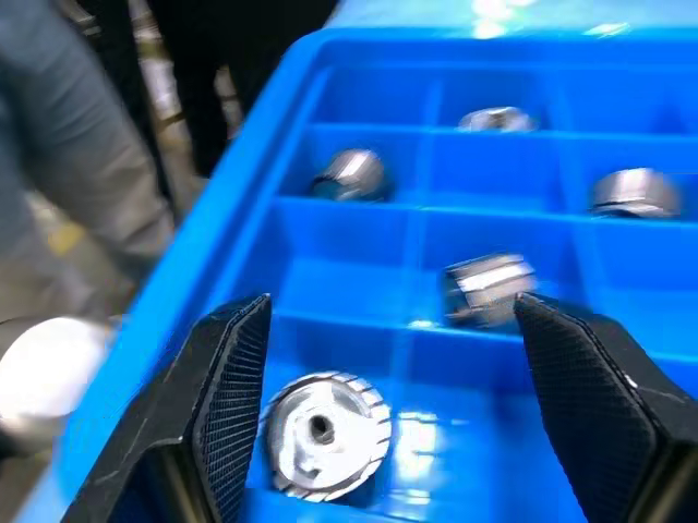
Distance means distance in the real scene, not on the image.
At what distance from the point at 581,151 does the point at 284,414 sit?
14.5 cm

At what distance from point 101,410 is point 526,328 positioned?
96 mm

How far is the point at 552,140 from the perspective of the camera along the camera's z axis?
0.531 ft

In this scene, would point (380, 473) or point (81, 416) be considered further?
point (380, 473)

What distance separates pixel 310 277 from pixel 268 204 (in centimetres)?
3.2

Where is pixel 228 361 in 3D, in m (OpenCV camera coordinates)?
(-0.019, 0.017, 0.072)

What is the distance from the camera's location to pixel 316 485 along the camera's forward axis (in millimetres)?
105

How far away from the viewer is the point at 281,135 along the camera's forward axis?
0.546 ft

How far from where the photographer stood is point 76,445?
88mm

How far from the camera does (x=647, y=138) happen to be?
0.16 m

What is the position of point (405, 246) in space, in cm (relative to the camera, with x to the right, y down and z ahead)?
(2.3, -0.5, 15.7)

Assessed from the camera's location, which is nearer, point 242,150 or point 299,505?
point 299,505

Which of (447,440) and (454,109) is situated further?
(454,109)

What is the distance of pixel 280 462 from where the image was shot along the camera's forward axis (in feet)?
0.36

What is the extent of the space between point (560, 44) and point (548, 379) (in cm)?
15.7

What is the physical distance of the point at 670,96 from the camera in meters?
0.18

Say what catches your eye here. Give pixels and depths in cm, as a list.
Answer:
- roller (326, 434): 11.3 cm

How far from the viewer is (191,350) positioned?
0.237 ft
